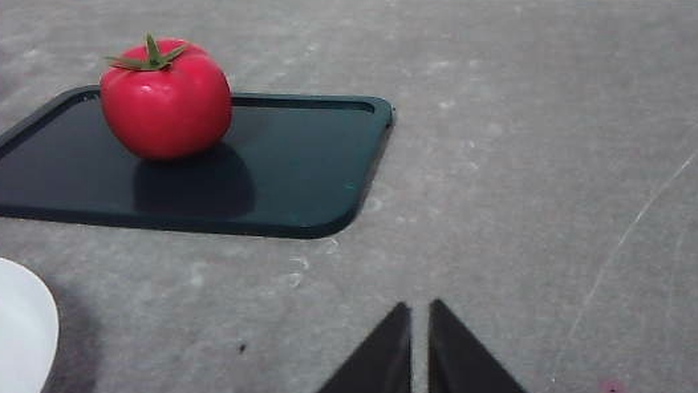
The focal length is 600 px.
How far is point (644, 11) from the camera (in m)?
0.63
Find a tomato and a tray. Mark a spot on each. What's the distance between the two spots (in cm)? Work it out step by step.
Tomato: pixel (166, 98), depth ≈ 35.6 cm
Tray: pixel (301, 171), depth ≈ 38.0 cm
Gap in the image plane ≈ 8.7 cm
Depth gap = 38.0 - 35.6 = 2.4 cm
Straight-line distance = sqrt(gap in the image plane^2 + depth gap^2) = sqrt(8.7^2 + 2.4^2) = 9.0 cm
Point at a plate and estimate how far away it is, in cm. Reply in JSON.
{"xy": [9, 352], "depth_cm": 26.1}
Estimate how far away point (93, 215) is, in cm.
34.5
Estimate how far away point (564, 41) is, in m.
0.56
